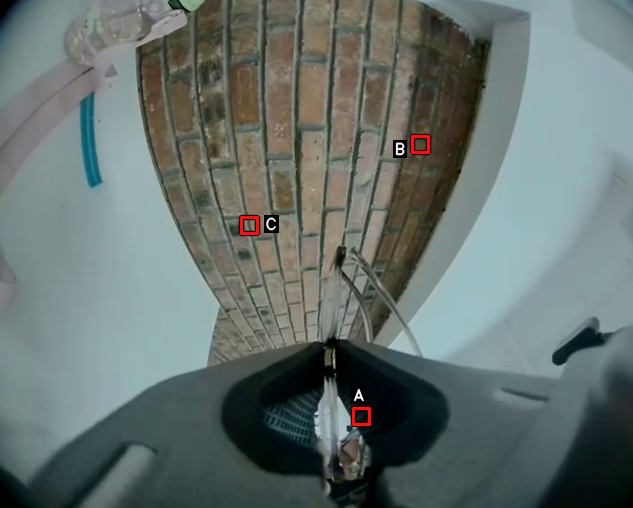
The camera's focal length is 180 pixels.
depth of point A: 0.073 meters
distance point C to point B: 0.437 meters
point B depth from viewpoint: 0.326 meters
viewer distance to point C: 0.405 meters
